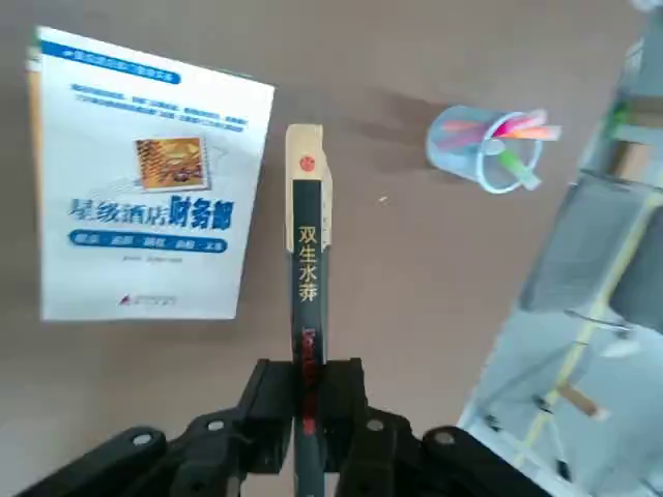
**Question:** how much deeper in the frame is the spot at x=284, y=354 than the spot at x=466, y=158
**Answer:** 99 millimetres

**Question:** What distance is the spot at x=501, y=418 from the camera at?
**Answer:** 2694 millimetres

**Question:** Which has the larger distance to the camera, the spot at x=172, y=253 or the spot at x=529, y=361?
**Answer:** The spot at x=529, y=361

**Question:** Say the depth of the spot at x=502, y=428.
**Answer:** 2706 millimetres

